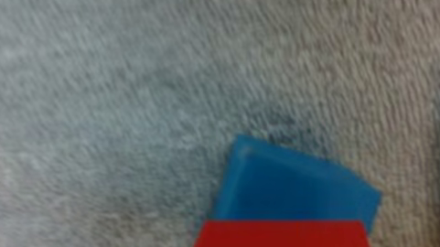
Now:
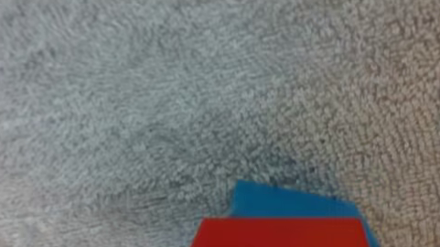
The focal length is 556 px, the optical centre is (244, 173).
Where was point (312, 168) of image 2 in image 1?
[309, 130]
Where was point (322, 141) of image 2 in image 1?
[321, 104]
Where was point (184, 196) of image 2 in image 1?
[184, 146]
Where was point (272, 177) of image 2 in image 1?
[270, 134]
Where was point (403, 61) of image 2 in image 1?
[402, 34]
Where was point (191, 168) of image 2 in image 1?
[194, 119]
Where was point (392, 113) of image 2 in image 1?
[388, 84]
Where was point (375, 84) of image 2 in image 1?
[375, 54]
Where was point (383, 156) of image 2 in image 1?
[376, 125]
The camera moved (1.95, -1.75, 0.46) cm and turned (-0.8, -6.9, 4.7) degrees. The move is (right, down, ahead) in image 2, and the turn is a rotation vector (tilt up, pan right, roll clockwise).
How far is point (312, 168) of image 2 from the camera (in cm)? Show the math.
In image 1: (309, 130)
Lens distortion: small
Without the rotation = (309, 130) rotated by (0.8, 6.9, -4.7) degrees = (374, 113)
Disparity in x = 374 - 312 = 62 px
Pixels from centre = 374 - 244 = 130 px
Depth = (focal length * move right - pixels from centre * move ahead) / disparity = (556 * 1.95 - 130 * 0.46) / 62 = (1084.2 - 59.8) / 62 = 1024.4 / 62 = 16.5 cm
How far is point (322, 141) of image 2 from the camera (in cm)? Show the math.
In image 1: (321, 104)
Lens distortion: small
Without the rotation = (321, 104) rotated by (0.8, 6.9, -4.7) degrees = (384, 85)
Disparity in x = 384 - 322 = 62 px
Pixels from centre = 384 - 244 = 140 px
Depth = (focal length * move right - pixels from centre * move ahead) / disparity = (556 * 1.95 - 140 * 0.46) / 62 = (1084.2 - 64.4) / 62 = 1019.8 / 62 = 16.4 cm
